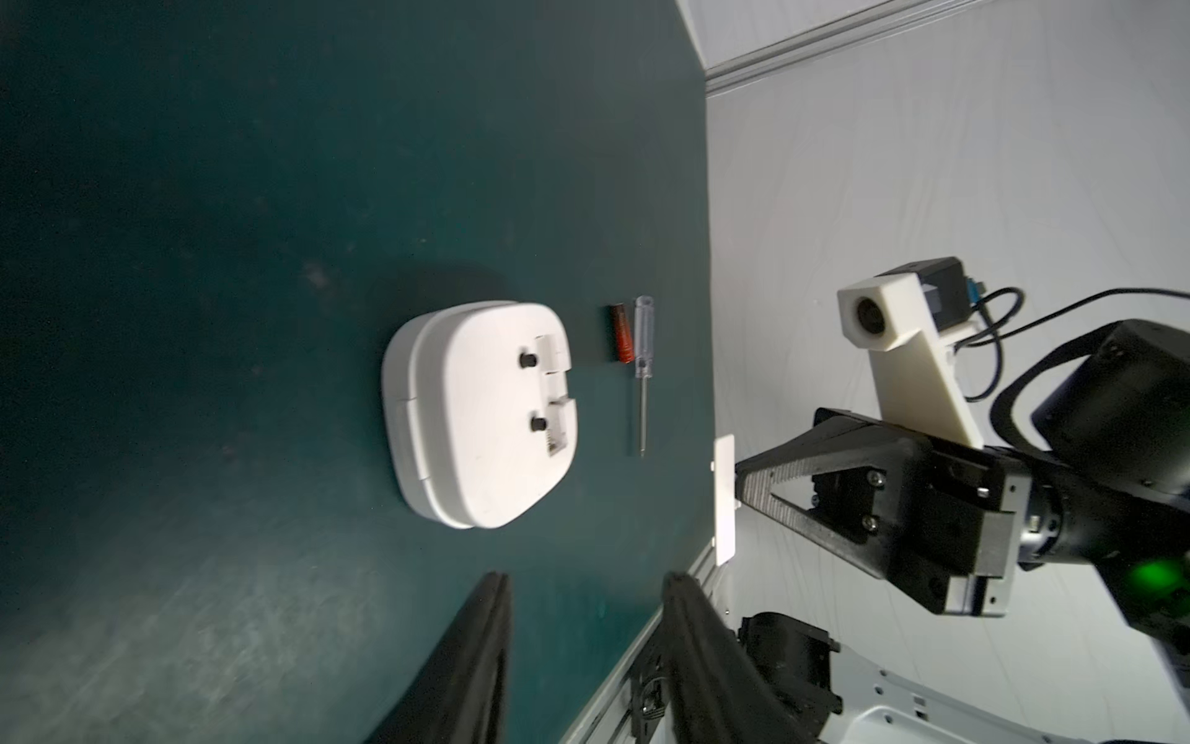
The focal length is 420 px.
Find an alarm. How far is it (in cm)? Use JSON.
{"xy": [479, 413], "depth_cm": 16.4}
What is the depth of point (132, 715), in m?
0.10
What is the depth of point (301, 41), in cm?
14.3
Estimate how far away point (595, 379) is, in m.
0.33
